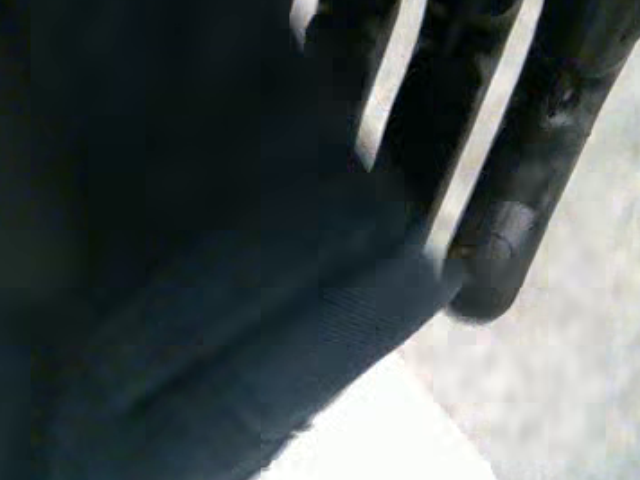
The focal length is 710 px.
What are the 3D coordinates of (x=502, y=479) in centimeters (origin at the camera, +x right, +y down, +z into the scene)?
(16.2, 21.3, 62.8)

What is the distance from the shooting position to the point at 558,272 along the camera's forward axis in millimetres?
585

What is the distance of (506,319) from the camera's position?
60.2 cm

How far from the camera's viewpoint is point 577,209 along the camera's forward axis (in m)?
0.57

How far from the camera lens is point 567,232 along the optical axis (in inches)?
22.74

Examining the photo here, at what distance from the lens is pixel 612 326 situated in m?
0.58

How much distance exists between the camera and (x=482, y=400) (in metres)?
0.62

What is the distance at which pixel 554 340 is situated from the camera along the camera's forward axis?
0.60 meters

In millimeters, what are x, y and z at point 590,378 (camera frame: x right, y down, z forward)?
(222, 115, 595)

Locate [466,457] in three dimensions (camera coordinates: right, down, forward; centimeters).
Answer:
(12.5, 18.7, 60.5)

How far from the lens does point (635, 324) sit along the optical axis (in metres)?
0.58

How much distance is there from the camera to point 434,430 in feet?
1.91
